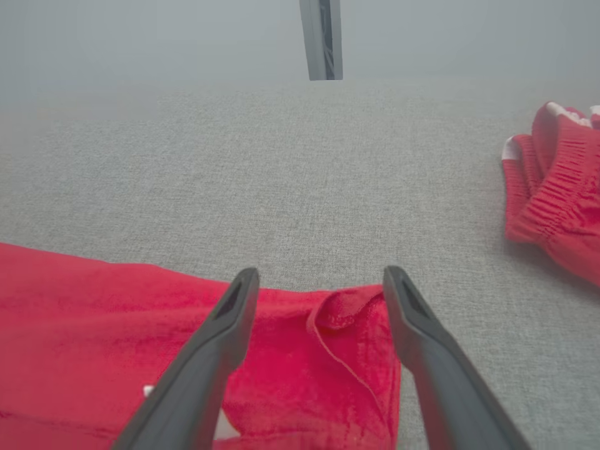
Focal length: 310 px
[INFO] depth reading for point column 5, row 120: 423 millimetres.
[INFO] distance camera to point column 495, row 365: 139 millimetres.
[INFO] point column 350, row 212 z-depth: 205 millimetres.
